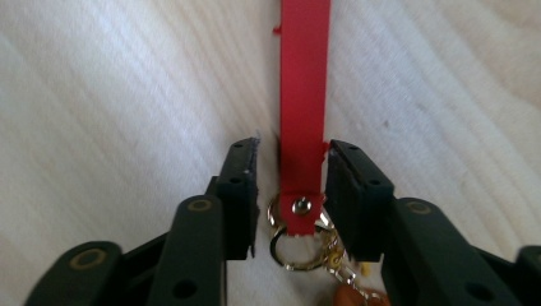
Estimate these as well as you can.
Q1. Which is nearer to the camera, would you say: the surface at [361, 117] or the flat red strap located at [305, 96]?
A1. Looks like the flat red strap located at [305, 96].

Q2. Checking: how far is the surface at [236, 66] from my camera right now? Measure in centimetres.
A2. 10.9 centimetres.

Q3. Say the depth of the surface at [285, 140]. Measure in centimetres.
A3. Close to 10.1 centimetres.

